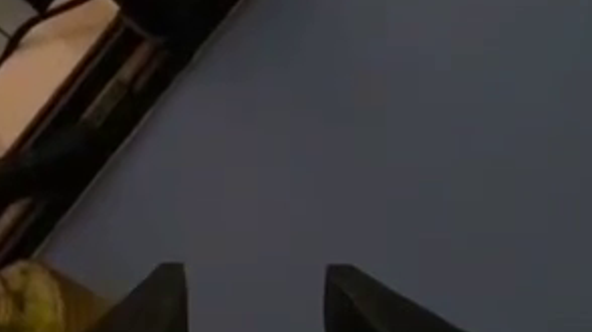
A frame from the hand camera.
Comparing the spot at pixel (564, 294) with the spot at pixel (139, 318), the object at greater depth is the spot at pixel (564, 294).
From the viewpoint of this photo, the yellow vase at (11, 306) is 31.6 cm away.
The depth of the spot at pixel (427, 123) is 36.8 cm.
The z-distance from the camera to the spot at pixel (33, 292) is 32.8 cm.
The range from the camera to the spot at pixel (574, 234) is 31.6 cm.
The spot at pixel (57, 324) is at a depth of 32.3 cm.
